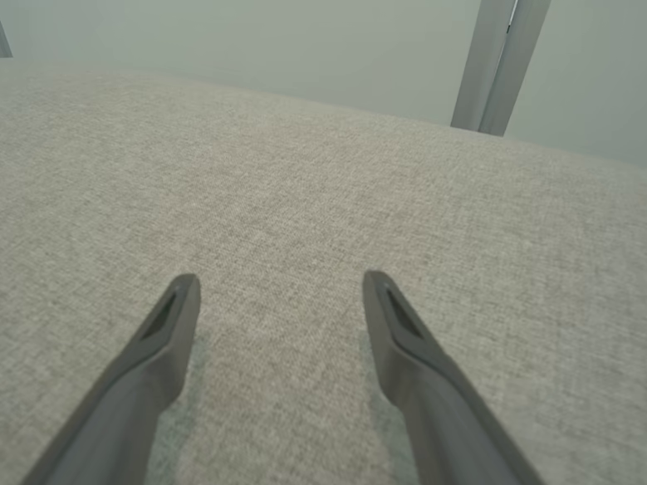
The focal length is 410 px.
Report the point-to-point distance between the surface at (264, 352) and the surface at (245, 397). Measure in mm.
14
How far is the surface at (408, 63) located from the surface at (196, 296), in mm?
538
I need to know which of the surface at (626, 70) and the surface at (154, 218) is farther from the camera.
surface at (626, 70)
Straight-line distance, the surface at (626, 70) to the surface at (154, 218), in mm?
541
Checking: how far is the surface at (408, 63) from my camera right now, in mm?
558
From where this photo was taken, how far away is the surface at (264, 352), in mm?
108
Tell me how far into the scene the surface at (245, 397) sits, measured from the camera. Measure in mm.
98
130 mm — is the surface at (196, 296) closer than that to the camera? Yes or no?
Yes.
